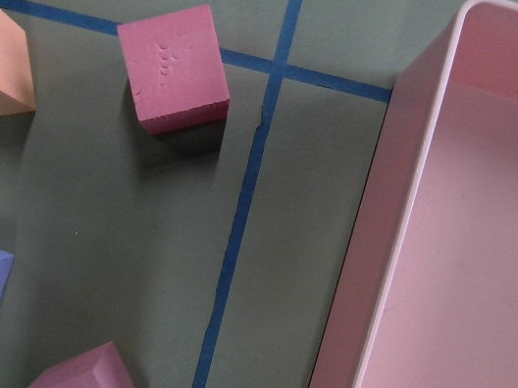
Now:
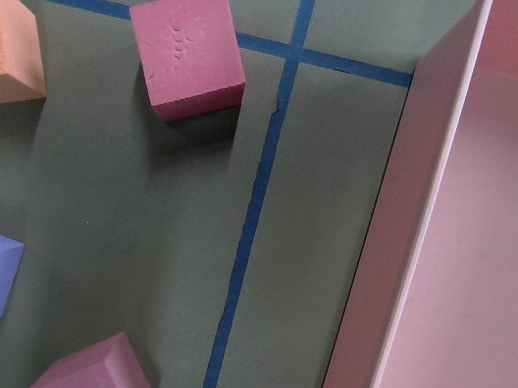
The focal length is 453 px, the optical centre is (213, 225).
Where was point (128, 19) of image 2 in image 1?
[116, 36]
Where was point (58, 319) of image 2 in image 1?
[47, 329]
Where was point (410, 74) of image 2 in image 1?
[389, 90]
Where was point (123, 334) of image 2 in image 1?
[111, 343]
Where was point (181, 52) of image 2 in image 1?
[167, 69]
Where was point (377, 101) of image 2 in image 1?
[357, 115]
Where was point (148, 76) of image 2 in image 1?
[135, 93]
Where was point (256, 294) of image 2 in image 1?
[242, 303]
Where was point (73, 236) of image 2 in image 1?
[62, 247]
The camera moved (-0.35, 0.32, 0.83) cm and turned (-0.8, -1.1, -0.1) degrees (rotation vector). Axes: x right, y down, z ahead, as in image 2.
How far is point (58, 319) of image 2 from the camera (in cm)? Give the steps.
Match in image 1: (47, 329)
Lens distortion: small
With the camera's turn undone = (47, 329) rotated by (0.8, 1.1, 0.1) degrees = (57, 321)
Parallax in y = 321 − 319 = 2 px, too small to triangulate
Depth ≈ 34.6 cm
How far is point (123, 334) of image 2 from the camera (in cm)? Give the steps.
Match in image 1: (111, 343)
Lens distortion: small
With the camera's turn undone = (111, 343) rotated by (0.8, 1.1, 0.1) degrees = (120, 336)
Parallax in x = 120 − 123 = -3 px, too small to triangulate
Depth ≈ 34.3 cm
